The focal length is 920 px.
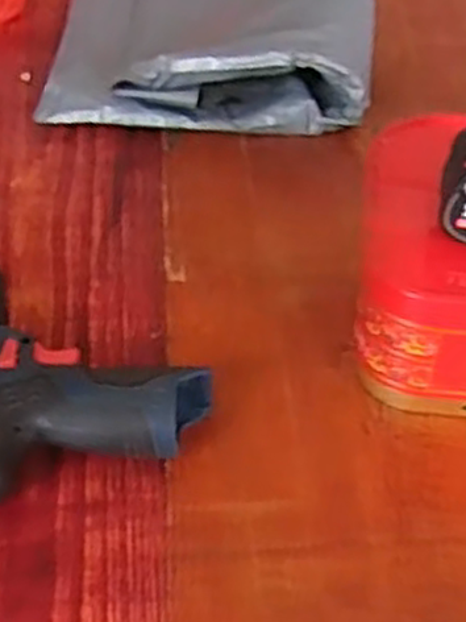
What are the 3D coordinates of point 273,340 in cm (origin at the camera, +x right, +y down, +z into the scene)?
(2.5, 1.9, 57.2)

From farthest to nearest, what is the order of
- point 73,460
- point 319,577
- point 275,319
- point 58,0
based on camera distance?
point 58,0 > point 275,319 > point 73,460 > point 319,577

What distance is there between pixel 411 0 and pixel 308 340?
38.9 cm

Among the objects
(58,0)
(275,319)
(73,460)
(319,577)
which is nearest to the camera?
(319,577)

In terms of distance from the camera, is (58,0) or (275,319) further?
(58,0)

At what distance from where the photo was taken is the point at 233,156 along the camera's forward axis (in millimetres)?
696

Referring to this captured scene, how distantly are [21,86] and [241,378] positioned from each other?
0.341 m

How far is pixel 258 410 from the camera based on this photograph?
0.536m

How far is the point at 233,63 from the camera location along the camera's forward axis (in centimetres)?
66.7

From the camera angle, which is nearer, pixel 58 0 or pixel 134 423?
pixel 134 423

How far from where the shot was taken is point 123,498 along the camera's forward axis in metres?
0.499

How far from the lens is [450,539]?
0.473 metres

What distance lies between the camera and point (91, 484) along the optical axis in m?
0.505

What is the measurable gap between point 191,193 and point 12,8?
266mm

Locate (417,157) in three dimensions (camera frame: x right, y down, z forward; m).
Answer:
(0.099, -0.080, 0.518)

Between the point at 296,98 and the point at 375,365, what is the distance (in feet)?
0.866

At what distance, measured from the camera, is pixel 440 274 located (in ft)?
1.660

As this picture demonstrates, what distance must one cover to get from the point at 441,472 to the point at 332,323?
12.2 cm

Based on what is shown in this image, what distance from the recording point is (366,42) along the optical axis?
706 mm

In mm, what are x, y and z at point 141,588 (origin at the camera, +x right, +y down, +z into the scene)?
(-48, 144, 461)

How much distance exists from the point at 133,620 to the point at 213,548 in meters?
0.057

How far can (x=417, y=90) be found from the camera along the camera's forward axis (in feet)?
2.423
